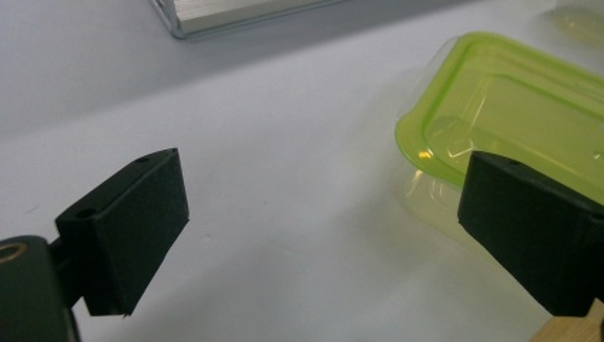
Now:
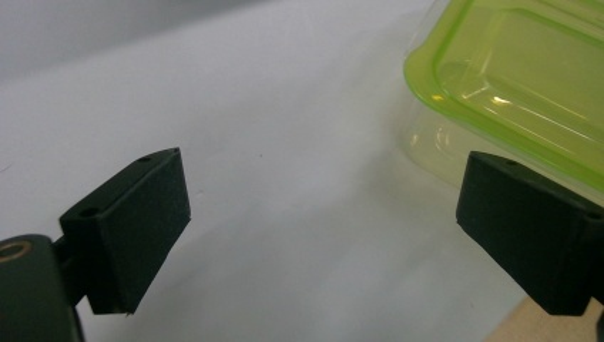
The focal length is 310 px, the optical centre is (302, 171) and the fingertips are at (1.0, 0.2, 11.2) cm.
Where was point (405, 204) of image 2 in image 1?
[399, 251]
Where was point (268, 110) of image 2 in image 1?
[273, 158]
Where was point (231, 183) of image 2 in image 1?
[235, 226]
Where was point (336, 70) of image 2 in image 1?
[338, 122]
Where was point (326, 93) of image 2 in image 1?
[327, 143]
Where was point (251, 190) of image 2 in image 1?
[254, 233]
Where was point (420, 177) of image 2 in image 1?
[415, 226]
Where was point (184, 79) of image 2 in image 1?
[198, 128]
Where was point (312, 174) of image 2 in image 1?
[312, 219]
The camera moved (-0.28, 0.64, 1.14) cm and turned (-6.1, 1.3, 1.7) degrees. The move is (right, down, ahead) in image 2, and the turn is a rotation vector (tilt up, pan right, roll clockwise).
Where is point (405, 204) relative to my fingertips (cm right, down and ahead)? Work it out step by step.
Same point in image 1: (399, 251)
Lens distortion: small
Corrected for the turn = (399, 251) rotated by (6.1, -1.3, -1.7) degrees = (391, 213)
Shift in x = 391 - 405 = -14 px
Pixels from centre = 391 - 302 = 89 px
Depth = (focal length * move right - pixels from centre * move ahead) / shift = (310 * (-0.28) - 89 * 1.14) / (-14) = (-86.8 - 101.46) / (-14) = -188.26 / (-14) = 13.4 cm
Right of the camera = (x - centre x) * depth / focal length = (405 - 302) * 13.4 / 310 = 4.5 cm
Down from the camera = (y - centre y) * depth / focal length = (204 - 171) * 13.4 / 310 = 1.4 cm
From the fingertips = (right, down, depth) - fingertips = (4.5, 1.4, 13.4) - (1.0, 0.2, 11.2) = (3.5, 1.2, 2.2) cm
Between the fingers? no
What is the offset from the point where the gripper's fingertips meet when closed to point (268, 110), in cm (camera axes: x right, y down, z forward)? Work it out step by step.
Same point in image 1: (273, 158)
Lens distortion: small
Corrected for the turn = (273, 158) rotated by (6.1, -1.3, -1.7) degrees = (265, 126)
Shift in y = 126 - 110 = 16 px
Pixels from centre = 126 - 171 = -45 px
Depth = (focal length * move down - pixels from centre * move ahead) / shift = (310 * 0.64 - (-45) * 1.14) / 16 = (198.4 - (-51.3)) / 16 = 249.7 / 16 = 15.6 cm
Right of the camera = (x - centre x) * depth / focal length = (268 - 302) * 15.6 / 310 = -1.7 cm
Down from the camera = (y - centre y) * depth / focal length = (110 - 171) * 15.6 / 310 = -3.1 cm
From the fingertips = (right, down, depth) - fingertips = (-1.7, -3.1, 15.6) - (1.0, 0.2, 11.2) = (-2.7, -3.3, 4.4) cm
Between the fingers? no
